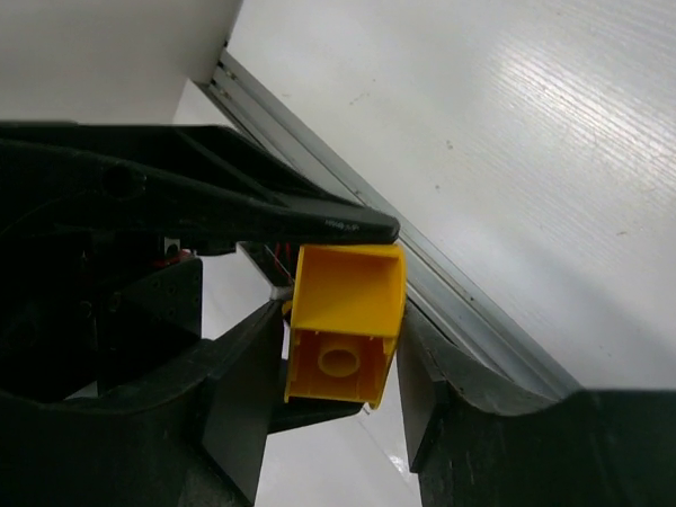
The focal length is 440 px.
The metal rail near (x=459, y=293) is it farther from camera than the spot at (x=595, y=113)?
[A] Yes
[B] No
A

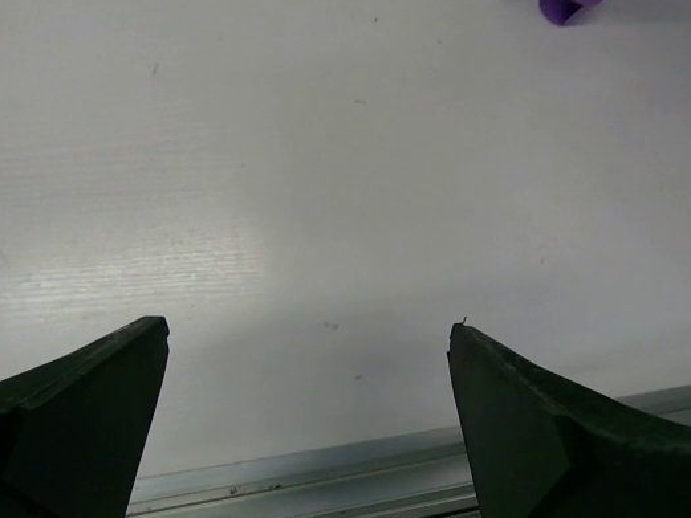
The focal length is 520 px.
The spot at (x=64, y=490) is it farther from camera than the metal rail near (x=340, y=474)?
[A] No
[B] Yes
A

